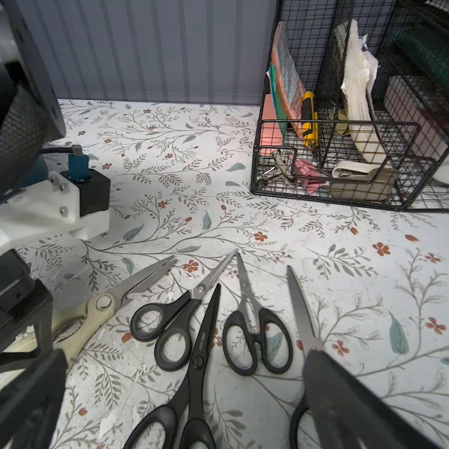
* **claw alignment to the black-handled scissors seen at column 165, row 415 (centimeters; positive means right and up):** (-1.9, -12.7)
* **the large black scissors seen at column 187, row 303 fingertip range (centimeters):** 16.6
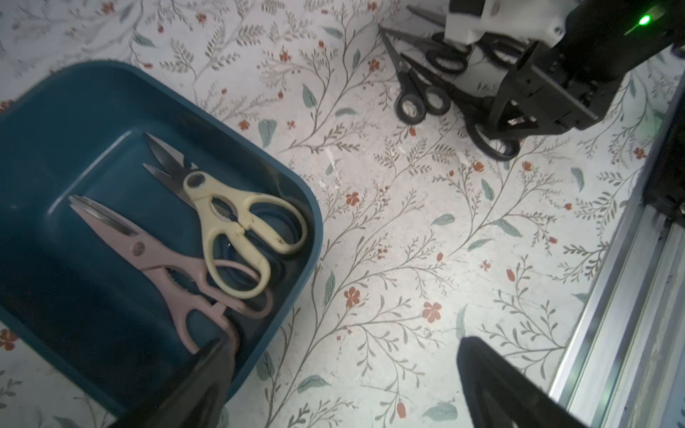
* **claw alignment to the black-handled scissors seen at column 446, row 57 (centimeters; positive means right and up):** (13.0, 11.5)
